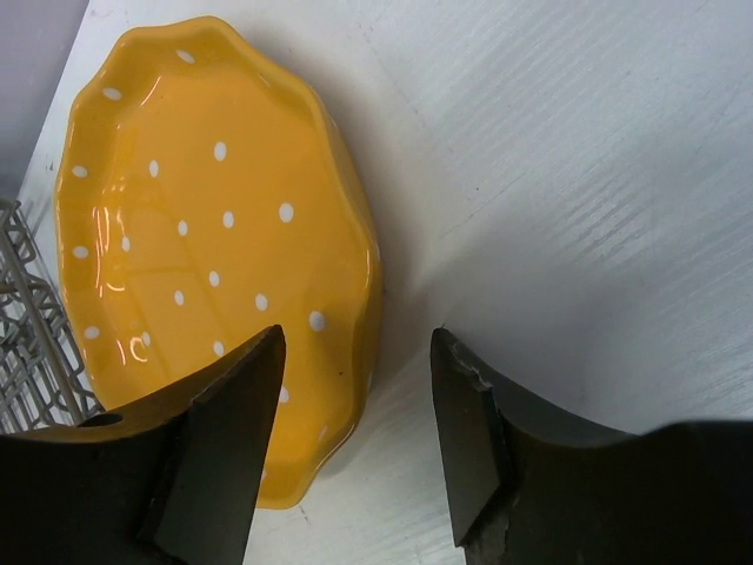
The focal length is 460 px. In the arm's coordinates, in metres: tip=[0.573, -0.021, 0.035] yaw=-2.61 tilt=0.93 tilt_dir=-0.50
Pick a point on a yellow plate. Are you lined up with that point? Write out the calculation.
Yellow plate: pixel (212, 236)
Going straight down, the gripper lands at: (358, 340)
Error right in the picture ~ -0.077 m
Error up in the picture ~ 0.033 m
Picture right, in the arm's axes = (cos(yaw), sin(yaw)) = (cos(-2.61), sin(-2.61)) = (-0.862, -0.507)
Picture up, in the arm's axes = (-sin(yaw), cos(yaw)) = (0.507, -0.862)
Move = error right * picture right + error up * picture up = -0.077 * (-0.862, -0.507) + 0.033 * (0.507, -0.862) = (0.083, 0.011) m
New position = tip + move = (0.573, -0.021) + (0.083, 0.011) = (0.656, -0.010) m
Distance to move = sqrt(0.083**2 + 0.011**2) = 0.084 m
Lined up (within 0.02 m)? 0.084 >= 0.02, so no
